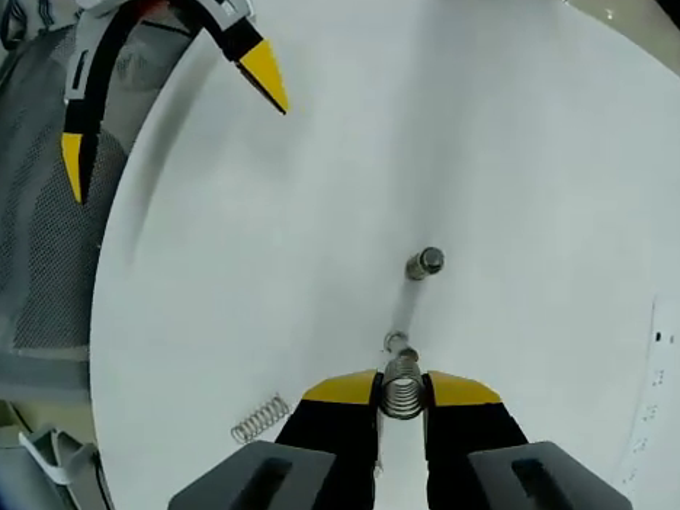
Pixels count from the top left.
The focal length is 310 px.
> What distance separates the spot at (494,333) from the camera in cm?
The depth of the spot at (494,333) is 20.3 cm.
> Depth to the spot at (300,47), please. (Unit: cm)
In camera coordinates, the spot at (300,47) has a depth of 25.5 cm.
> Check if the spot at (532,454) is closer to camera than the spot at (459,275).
yes
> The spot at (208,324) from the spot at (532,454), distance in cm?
Measured point to point, the spot at (208,324) and the spot at (532,454) are 22.5 cm apart.
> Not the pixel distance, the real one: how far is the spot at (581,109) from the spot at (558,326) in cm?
A straight line from the spot at (581,109) to the spot at (558,326) would be 23.3 cm long.
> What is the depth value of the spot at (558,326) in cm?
The spot at (558,326) appears at a camera distance of 19.8 cm.
